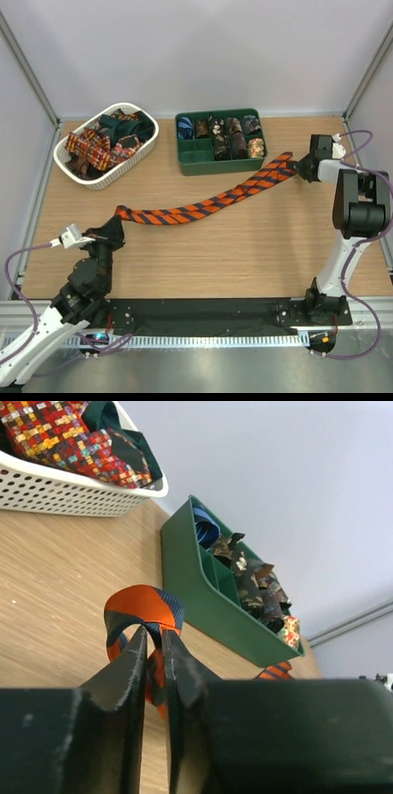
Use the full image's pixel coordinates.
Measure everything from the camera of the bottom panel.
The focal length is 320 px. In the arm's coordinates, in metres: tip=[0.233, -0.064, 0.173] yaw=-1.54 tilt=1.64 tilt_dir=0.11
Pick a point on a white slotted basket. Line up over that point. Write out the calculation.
White slotted basket: at (25, 483)
Spot straight below the gripper: (156, 638)
Gap right in the image ≈ -0.079 m
Gap up in the image ≈ 0.201 m
Image right, in the arm's axes = (cos(yaw), sin(yaw)) = (cos(-1.54), sin(-1.54)) = (0.031, -1.000)
Image up, in the arm's axes = (-sin(yaw), cos(yaw)) = (1.000, 0.031)
Move = gap right × image right + gap up × image up = -0.079 × (0.031, -1.000) + 0.201 × (1.000, 0.031) = (0.199, 0.085) m
Goal = tip + move = (0.233, -0.064) + (0.199, 0.085) = (0.432, 0.021) m
Distance to move = √(0.199² + 0.085²) = 0.216 m
Lined up to begin with (within 0.02 m)? 0.216 ≥ 0.02, so no
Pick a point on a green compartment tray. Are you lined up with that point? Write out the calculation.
Green compartment tray: at (216, 606)
Spot straight below the gripper: (156, 638)
Gap right in the image ≈ 0.211 m
Gap up in the image ≈ 0.233 m
Image right, in the arm's axes = (cos(yaw), sin(yaw)) = (cos(-1.54), sin(-1.54)) = (0.031, -1.000)
Image up, in the arm's axes = (-sin(yaw), cos(yaw)) = (1.000, 0.031)
Move = gap right × image right + gap up × image up = 0.211 × (0.031, -1.000) + 0.233 × (1.000, 0.031) = (0.240, -0.204) m
Goal = tip + move = (0.233, -0.064) + (0.240, -0.204) = (0.473, -0.268) m
Distance to move = √(0.240² + (-0.204)²) = 0.315 m
Lined up (within 0.02 m)? 0.315 ≥ 0.02, so no
